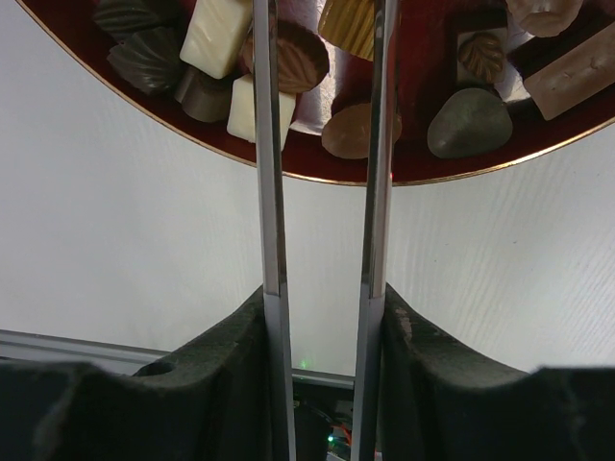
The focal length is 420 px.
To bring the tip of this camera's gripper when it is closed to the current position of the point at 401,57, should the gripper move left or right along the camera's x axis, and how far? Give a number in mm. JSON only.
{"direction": "right", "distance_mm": 31}

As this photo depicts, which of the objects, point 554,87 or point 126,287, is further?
point 126,287

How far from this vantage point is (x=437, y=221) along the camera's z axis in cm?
22.6

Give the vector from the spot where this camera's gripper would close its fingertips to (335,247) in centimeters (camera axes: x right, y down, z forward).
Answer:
(1.1, -0.9, 10.4)

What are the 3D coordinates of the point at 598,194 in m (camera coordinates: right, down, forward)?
(0.144, -0.018, 0.197)

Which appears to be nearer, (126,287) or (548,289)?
(548,289)

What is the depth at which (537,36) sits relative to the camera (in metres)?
0.15

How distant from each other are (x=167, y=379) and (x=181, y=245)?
8.82 inches

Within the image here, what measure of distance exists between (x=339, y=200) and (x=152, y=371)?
170 mm

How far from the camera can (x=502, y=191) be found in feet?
0.68

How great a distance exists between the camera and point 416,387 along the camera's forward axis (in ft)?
0.21

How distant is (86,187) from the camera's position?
261 millimetres

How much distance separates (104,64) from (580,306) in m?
0.29

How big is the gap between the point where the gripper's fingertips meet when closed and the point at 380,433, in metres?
0.05

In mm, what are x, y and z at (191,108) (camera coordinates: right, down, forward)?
(-49, -52, 179)

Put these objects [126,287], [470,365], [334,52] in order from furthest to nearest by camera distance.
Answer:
1. [126,287]
2. [334,52]
3. [470,365]

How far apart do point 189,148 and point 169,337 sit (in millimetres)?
190

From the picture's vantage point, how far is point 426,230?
0.759 ft

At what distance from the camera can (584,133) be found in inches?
6.00

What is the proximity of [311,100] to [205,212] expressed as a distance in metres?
0.10

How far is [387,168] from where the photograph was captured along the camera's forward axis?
10.4cm

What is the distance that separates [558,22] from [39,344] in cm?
46.5

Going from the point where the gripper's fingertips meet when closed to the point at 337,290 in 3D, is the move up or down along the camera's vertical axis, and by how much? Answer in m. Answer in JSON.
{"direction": "down", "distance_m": 0.021}

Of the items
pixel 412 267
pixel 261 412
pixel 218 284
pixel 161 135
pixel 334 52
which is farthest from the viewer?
pixel 218 284

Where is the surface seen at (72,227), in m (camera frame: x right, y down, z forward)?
(-0.157, -0.002, 0.287)

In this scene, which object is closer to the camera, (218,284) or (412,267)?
(412,267)

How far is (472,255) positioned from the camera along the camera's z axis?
236 mm
